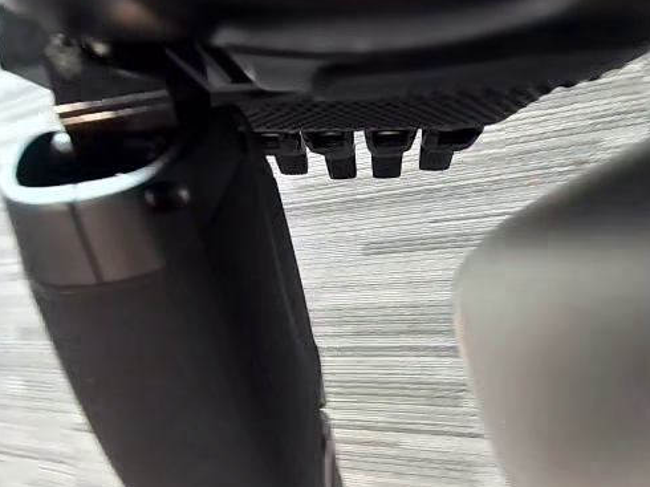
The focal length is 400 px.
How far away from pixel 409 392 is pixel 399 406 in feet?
0.10

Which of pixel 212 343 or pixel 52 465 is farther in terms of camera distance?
pixel 52 465

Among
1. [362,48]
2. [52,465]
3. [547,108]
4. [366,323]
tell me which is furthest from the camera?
[52,465]

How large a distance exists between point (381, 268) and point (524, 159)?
277mm

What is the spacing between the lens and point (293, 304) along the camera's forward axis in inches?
2.67

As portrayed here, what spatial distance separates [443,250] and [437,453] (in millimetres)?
334

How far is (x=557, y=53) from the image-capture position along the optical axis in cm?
4.5

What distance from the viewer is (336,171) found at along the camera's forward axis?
196 mm

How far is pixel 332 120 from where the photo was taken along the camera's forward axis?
0.07m

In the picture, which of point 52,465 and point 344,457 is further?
point 52,465

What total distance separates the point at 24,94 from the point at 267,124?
1.28 m

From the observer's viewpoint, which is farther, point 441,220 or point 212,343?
point 441,220

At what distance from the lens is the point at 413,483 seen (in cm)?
67.8

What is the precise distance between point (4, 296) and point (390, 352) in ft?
3.48

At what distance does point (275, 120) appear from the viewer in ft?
0.21

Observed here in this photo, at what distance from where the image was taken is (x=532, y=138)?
56.0 centimetres

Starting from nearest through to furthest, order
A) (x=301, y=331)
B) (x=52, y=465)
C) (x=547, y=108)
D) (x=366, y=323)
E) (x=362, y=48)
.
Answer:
(x=362, y=48) → (x=301, y=331) → (x=547, y=108) → (x=366, y=323) → (x=52, y=465)

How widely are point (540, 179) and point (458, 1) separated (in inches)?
23.59

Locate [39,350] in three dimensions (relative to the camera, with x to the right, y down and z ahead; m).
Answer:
(-0.722, 0.272, 1.053)

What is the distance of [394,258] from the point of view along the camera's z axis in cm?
66.3

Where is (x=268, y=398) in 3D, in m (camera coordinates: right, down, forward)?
(-0.008, 0.022, 0.057)

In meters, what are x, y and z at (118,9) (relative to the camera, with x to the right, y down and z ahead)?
(-0.021, -0.024, 0.041)

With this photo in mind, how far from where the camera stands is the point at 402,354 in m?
0.67
